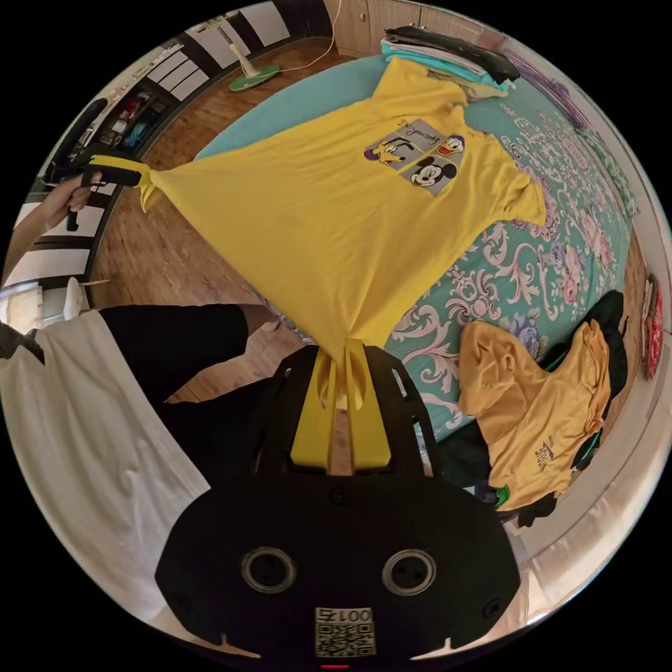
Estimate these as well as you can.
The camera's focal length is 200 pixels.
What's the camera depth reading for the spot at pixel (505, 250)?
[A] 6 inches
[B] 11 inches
[B]
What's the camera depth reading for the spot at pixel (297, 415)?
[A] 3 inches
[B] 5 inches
[A]
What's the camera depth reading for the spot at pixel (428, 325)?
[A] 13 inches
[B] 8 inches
[A]
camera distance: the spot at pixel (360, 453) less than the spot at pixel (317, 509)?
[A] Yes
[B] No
[B]
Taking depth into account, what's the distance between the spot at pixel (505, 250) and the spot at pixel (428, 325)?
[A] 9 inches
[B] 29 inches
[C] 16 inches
[A]
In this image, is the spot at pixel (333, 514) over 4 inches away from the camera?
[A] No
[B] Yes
[A]
